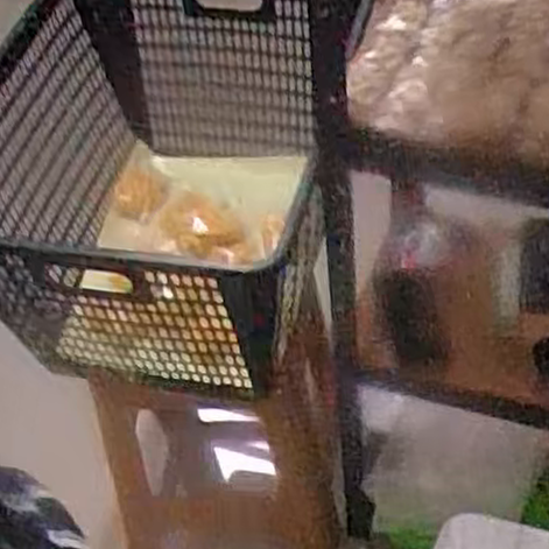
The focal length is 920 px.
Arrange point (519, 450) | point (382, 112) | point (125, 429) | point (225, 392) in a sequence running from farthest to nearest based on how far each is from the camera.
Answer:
point (125, 429) → point (519, 450) → point (225, 392) → point (382, 112)

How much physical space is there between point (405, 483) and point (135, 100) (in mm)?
725

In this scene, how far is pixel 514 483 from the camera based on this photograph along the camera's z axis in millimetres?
1334

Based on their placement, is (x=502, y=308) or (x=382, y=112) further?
(x=502, y=308)

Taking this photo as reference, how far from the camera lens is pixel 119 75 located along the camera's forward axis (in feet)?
4.802

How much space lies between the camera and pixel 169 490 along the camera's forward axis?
1.559 m

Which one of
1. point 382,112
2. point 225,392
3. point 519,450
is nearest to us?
point 382,112

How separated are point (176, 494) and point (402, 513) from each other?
0.393 m

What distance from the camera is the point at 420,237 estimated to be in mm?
1271

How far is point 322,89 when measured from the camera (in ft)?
3.068

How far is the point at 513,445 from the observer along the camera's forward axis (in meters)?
1.309

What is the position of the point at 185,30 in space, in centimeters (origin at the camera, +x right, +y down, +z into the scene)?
(-12.5, -34.9, 140.1)

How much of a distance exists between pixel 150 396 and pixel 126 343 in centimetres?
38.6

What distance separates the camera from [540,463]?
1.299 metres

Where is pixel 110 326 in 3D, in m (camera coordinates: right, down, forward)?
(-0.186, 0.062, 1.071)

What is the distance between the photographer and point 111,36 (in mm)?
1411

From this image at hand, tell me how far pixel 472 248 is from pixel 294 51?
391 millimetres

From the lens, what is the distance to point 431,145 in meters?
0.936

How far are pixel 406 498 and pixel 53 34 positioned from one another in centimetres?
85.5

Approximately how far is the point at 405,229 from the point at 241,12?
15.07 inches

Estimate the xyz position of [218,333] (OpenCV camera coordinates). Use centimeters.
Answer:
(-6.1, 6.6, 101.9)

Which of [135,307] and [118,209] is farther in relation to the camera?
[118,209]
